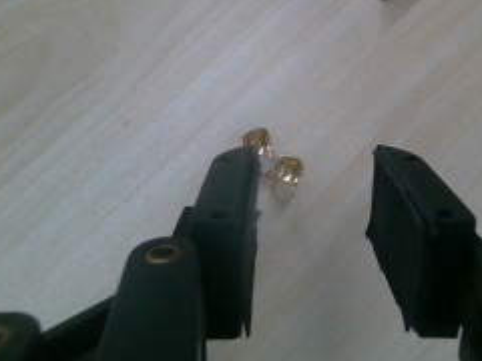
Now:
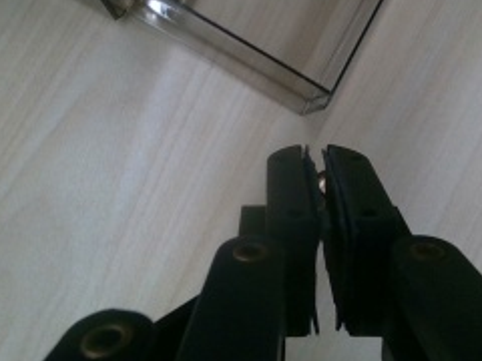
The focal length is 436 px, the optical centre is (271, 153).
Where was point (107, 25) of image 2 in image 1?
out of view
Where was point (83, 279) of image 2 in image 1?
[118, 76]
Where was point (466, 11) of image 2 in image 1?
out of view
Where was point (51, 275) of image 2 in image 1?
[88, 61]
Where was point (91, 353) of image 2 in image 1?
on the gripper
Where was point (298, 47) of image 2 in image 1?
out of view
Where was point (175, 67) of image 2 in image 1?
out of view
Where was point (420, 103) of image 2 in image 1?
out of view
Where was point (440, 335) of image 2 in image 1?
on the gripper
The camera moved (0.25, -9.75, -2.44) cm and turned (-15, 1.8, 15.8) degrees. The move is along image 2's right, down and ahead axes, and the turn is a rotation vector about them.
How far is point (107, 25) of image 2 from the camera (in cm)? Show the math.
In image 1: out of view, so can't triangulate
Depth by eye ≈ 16.6 cm
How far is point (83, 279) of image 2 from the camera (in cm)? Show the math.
In image 1: (118, 76)
Lens distortion: small
With the camera's turn undone = (118, 76) rotated by (15, -1.8, -15.8) degrees = (58, 2)
Disparity in y = 2 − 279 = -277 px
Pixels from centre = 2 − 153 = -151 px
Depth = (focal length × move down − pixels from centre × move ahead) ÷ disparity = (436 × (-9.75) − (-151) × (-2.44)) ÷ (-277) = (-4251 − 368.44) ÷ (-277) = -4619.44 ÷ (-277) = 16.7 cm
